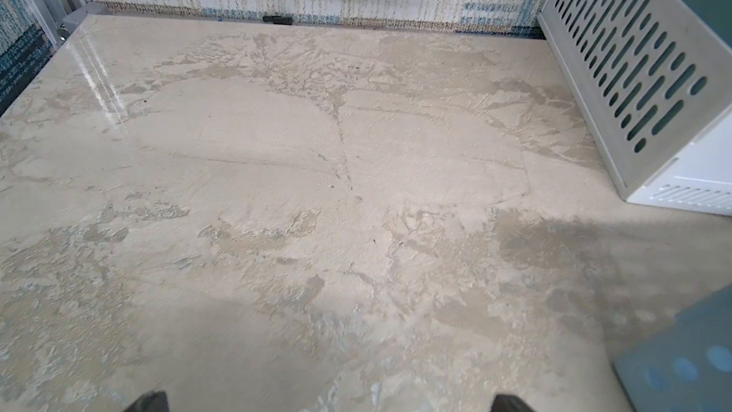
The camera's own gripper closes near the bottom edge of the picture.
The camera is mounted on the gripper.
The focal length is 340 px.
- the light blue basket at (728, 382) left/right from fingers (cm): 13.6 to the right
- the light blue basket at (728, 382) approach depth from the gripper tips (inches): 0.7
